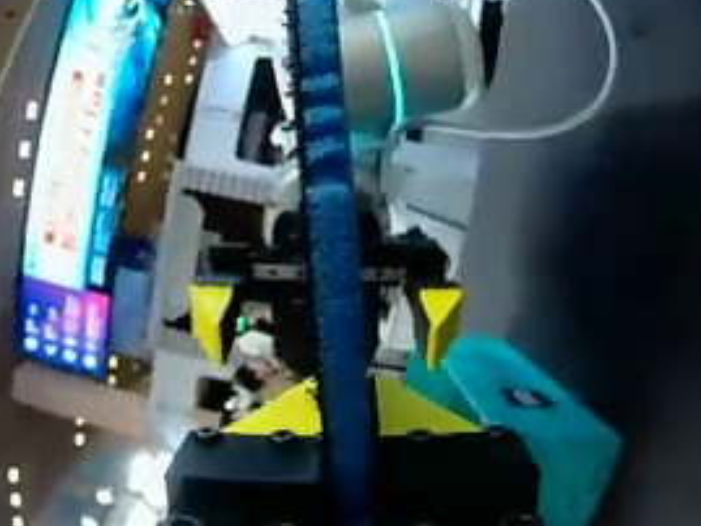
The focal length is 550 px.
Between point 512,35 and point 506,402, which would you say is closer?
point 506,402

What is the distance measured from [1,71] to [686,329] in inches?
208.44

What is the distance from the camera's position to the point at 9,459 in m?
5.579

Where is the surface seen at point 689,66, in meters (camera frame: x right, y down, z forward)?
(0.346, -0.185, 0.458)

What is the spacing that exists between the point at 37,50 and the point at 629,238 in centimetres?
621.8

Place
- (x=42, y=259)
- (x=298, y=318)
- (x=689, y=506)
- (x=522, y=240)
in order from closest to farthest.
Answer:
(x=298, y=318) < (x=689, y=506) < (x=522, y=240) < (x=42, y=259)

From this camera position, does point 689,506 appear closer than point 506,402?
Yes

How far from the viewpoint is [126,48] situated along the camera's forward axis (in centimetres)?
547.9

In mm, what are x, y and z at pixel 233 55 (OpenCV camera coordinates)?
(-1418, -2430, 6134)

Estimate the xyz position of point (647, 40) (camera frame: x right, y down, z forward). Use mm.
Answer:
(348, -246, 536)

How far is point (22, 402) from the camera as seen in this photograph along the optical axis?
5924mm

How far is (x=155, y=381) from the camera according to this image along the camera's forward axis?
247.76 inches

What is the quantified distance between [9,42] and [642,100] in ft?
17.093

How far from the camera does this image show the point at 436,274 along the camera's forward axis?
0.969ft

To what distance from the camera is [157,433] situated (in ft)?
20.678

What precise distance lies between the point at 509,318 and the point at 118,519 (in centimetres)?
680.0

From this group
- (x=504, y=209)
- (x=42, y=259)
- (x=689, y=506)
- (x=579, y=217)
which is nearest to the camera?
(x=689, y=506)

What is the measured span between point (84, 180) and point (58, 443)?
132.92 inches

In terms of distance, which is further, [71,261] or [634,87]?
[71,261]

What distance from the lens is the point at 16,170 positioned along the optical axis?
5.304 metres

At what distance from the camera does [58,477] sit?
6.045m

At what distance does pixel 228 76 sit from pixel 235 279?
21.046 ft

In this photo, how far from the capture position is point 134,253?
6141 mm
